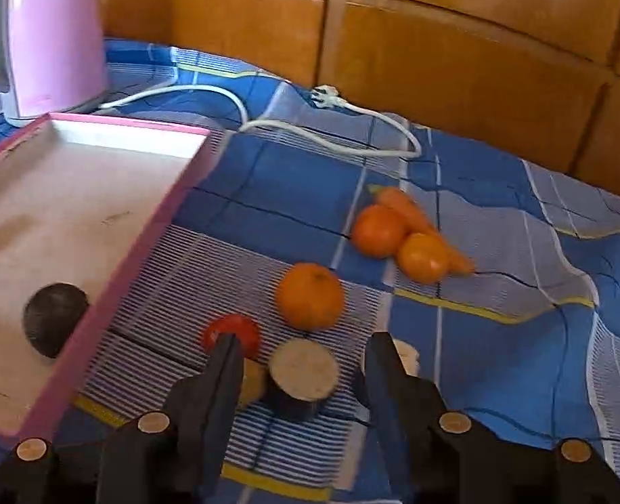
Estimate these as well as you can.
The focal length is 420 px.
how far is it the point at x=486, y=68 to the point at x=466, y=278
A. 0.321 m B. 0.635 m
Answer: A.
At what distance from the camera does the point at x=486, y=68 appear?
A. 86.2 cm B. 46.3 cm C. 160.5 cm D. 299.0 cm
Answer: B.
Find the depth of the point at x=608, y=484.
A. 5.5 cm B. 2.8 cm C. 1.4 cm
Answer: A.
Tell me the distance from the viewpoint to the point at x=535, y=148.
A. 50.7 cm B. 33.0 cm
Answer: A.
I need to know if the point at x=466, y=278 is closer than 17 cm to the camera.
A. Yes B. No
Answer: B.
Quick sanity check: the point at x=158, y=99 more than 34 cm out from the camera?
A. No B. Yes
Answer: B.
